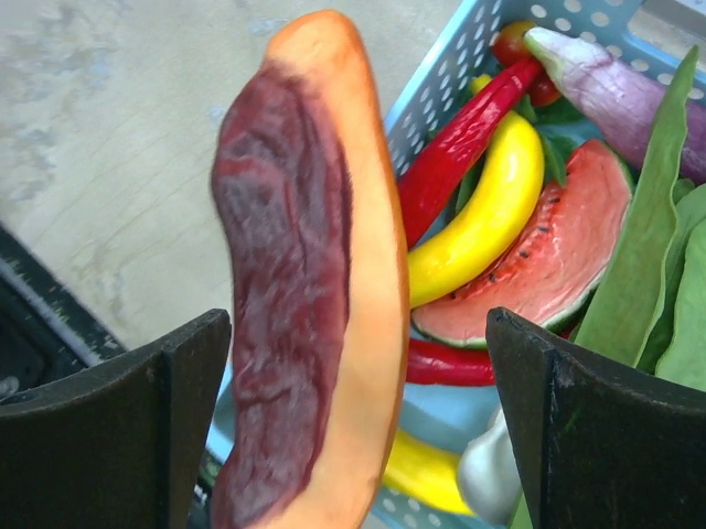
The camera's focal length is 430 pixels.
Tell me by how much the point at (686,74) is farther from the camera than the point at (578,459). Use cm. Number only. 9.8
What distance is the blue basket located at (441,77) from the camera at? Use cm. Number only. 21.1
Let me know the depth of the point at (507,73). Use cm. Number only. 22.2
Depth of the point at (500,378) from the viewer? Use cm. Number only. 13.7
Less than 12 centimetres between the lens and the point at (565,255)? No
